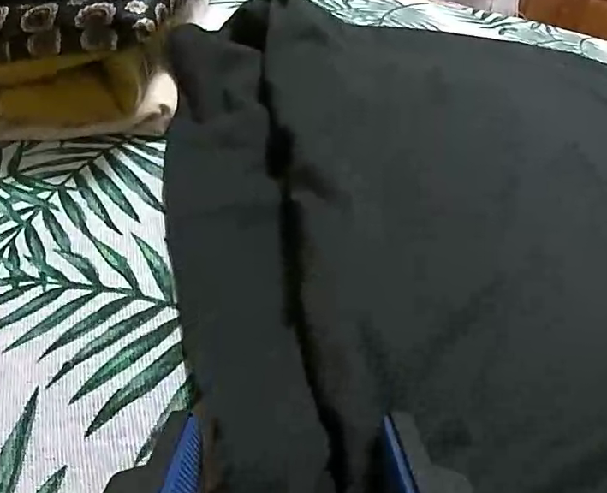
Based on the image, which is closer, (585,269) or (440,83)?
(585,269)

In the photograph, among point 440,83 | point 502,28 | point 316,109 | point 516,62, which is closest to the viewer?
point 316,109

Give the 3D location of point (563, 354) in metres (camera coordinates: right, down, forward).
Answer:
(0.086, 0.034, 0.157)

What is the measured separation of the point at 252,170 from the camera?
0.20 metres

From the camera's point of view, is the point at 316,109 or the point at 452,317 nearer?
the point at 452,317

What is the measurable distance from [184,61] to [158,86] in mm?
20

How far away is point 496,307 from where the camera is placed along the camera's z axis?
0.17 m

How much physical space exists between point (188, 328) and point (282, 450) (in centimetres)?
4.7

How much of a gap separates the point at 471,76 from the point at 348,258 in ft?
0.60

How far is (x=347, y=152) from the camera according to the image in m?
0.21

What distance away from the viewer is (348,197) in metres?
0.19

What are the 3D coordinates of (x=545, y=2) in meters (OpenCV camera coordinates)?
(1.037, -1.075, 1.944)

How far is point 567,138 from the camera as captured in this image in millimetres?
264

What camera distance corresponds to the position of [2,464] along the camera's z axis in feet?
0.36

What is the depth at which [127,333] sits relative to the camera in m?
0.15

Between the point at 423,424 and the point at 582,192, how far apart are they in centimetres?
15.7

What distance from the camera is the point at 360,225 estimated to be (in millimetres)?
183

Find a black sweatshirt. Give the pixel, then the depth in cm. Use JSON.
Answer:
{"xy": [517, 238], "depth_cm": 19.5}
